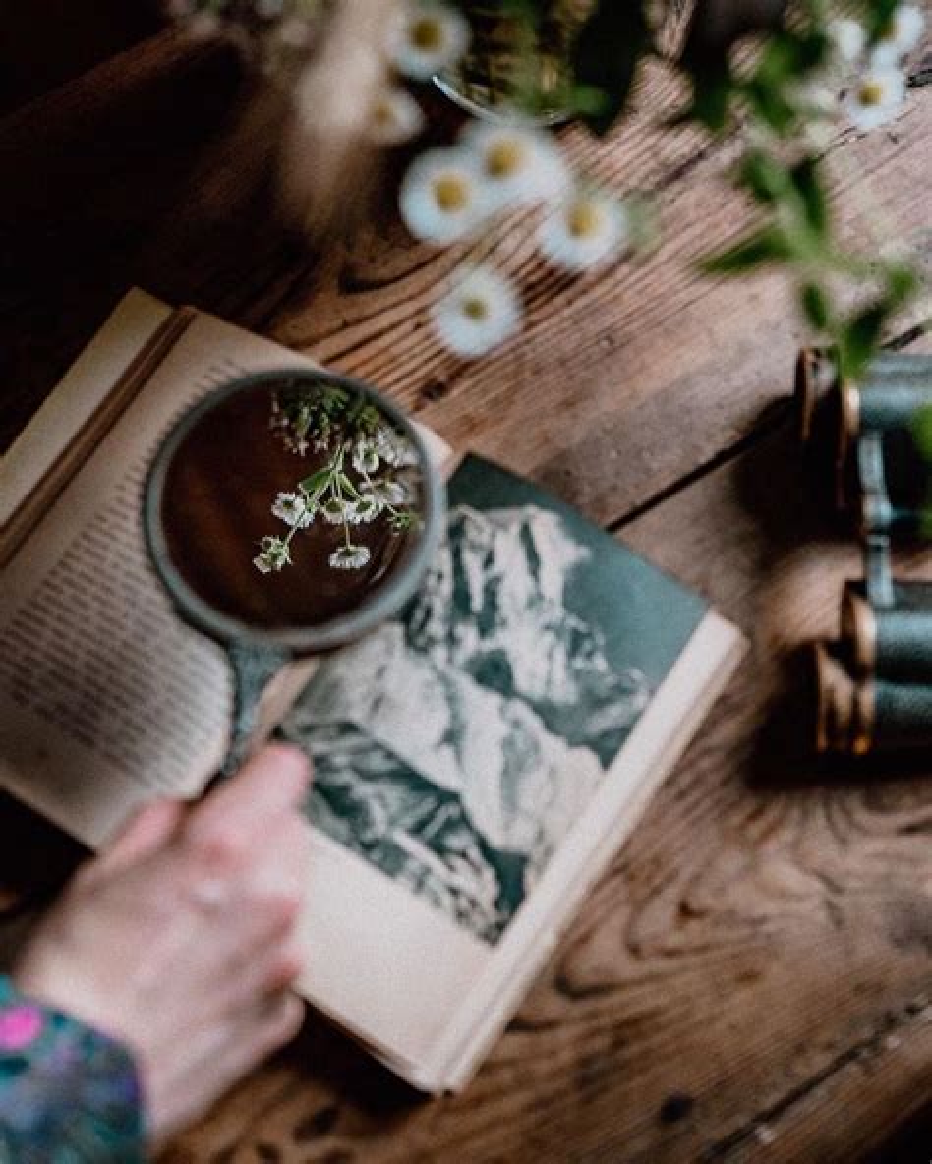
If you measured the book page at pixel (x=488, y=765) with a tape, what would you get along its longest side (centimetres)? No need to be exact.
20 centimetres
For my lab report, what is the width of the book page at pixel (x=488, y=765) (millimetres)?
123 millimetres
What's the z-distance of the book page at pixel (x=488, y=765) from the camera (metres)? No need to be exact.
0.71 metres
